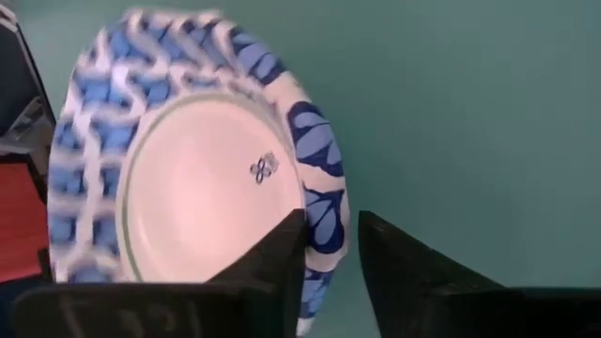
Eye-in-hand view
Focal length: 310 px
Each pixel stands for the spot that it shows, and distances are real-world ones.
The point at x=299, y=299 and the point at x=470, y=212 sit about 0.07 metres from each other.
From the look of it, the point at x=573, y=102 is 0.10 metres from the camera.
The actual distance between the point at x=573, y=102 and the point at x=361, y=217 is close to 0.08 metres.
